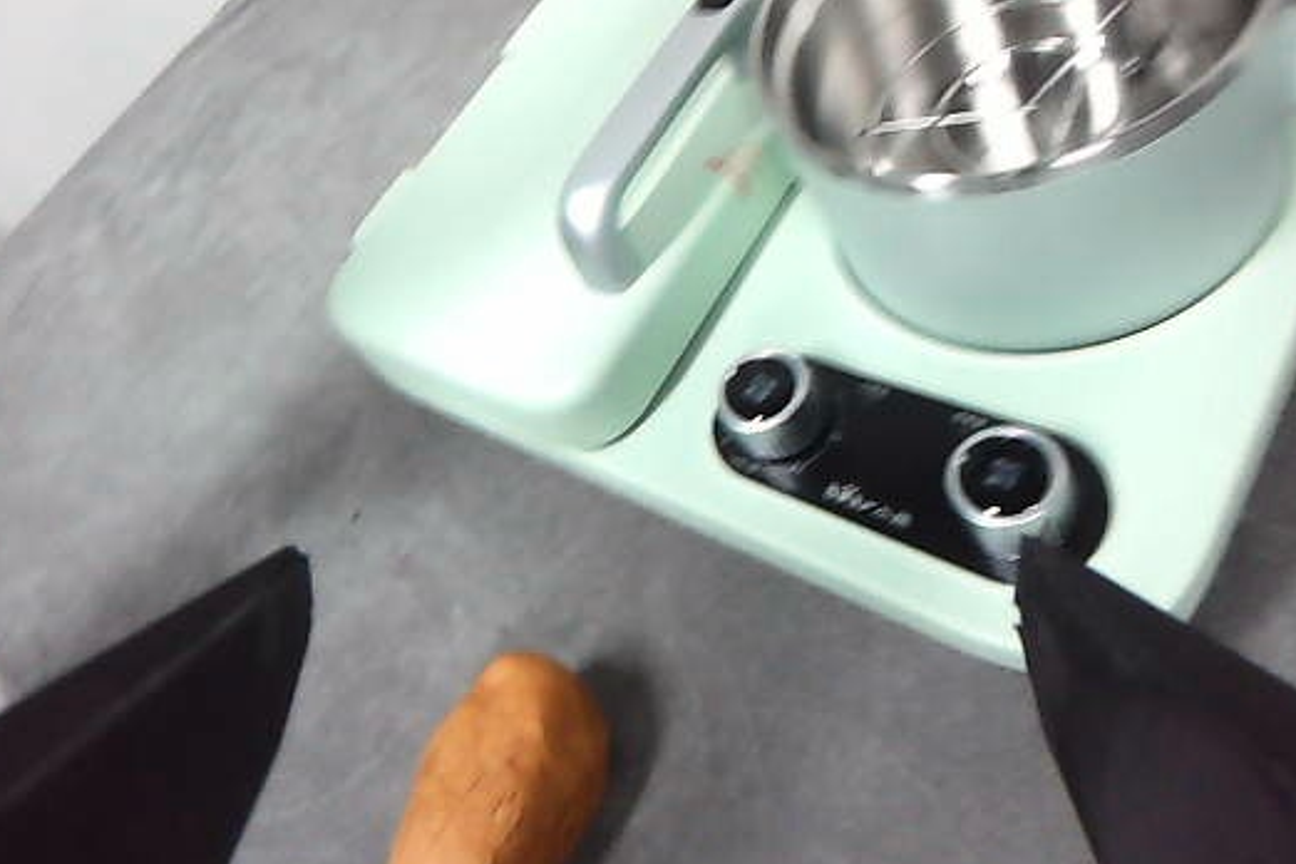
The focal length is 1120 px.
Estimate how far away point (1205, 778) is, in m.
0.09
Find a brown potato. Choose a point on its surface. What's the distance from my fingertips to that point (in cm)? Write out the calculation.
Where the fingertips would meet: pixel (672, 580), depth ~ 12.3 cm
Brown potato: pixel (512, 773), depth ~ 35.8 cm
Forward = object depth - fingertip depth = 35.8 - 12.3 = 23.5 cm
Right of the fingertips ~ -4.9 cm
Down from the fingertips ~ 11.8 cm
Distance = sqrt(forward**2 + right**2 + down**2) = sqrt(23.5**2 + (-4.9)**2 + 11.8**2) = 26.7 cm
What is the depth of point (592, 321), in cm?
39.9
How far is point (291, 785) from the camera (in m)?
0.45
